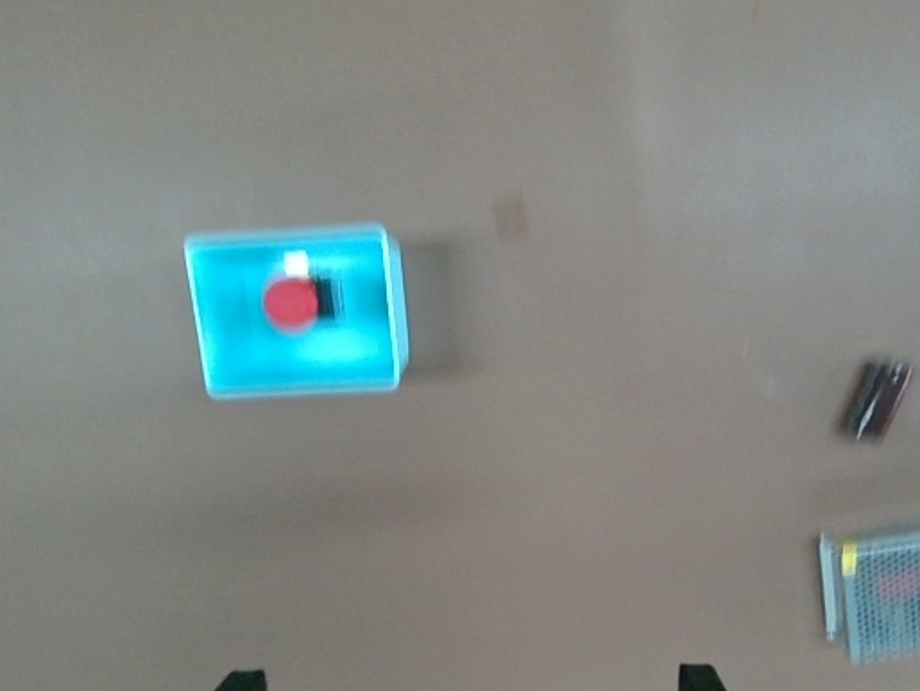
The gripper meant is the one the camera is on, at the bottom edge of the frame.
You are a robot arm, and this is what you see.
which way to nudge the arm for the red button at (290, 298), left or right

left

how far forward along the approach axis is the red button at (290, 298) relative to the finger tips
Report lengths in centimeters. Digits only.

32.5

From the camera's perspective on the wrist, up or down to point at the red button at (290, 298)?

up

